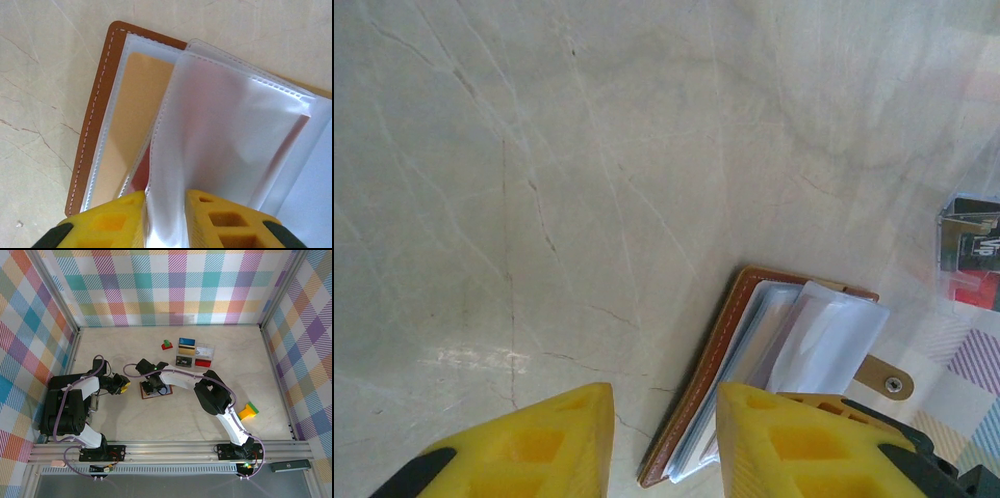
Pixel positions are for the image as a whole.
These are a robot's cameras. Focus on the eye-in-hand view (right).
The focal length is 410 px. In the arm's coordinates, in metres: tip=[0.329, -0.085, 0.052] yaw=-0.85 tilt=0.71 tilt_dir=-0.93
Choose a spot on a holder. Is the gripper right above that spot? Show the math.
Holder: pixel (714, 363)
Going straight down, the gripper lands at: (584, 328)
Gap right in the picture ≈ 0.048 m
Gap up in the picture ≈ -0.038 m
Picture right, in the arm's axes = (cos(yaw), sin(yaw)) = (cos(-0.85), sin(-0.85)) = (0.660, -0.751)
Picture up, in the arm's axes = (-sin(yaw), cos(yaw)) = (0.751, 0.660)
Move = gap right × picture right + gap up × picture up = 0.048 × (0.660, -0.751) + (-0.038) × (0.751, 0.660) = (0.003, -0.061) m
Target = tip + move = (0.329, -0.085) + (0.003, -0.061) = (0.332, -0.146) m
Distance to move = √(0.003² + (-0.061)²) = 0.061 m
Lined up (within 0.02 m)? 0.061 ≥ 0.02, so no
